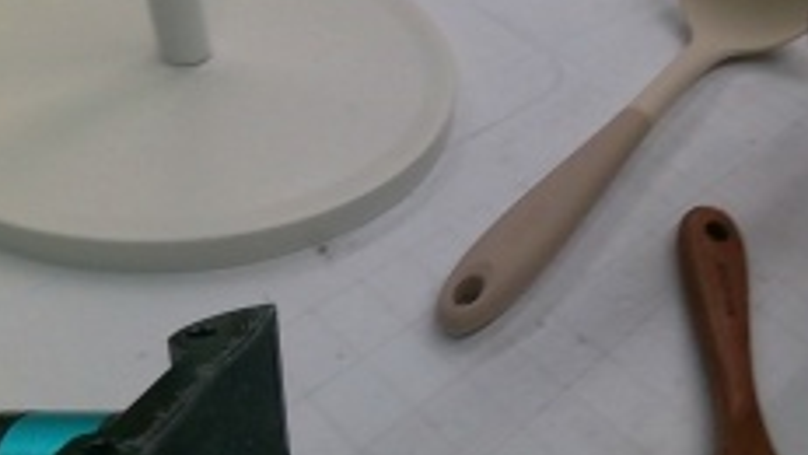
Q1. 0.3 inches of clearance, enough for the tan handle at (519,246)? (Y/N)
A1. N

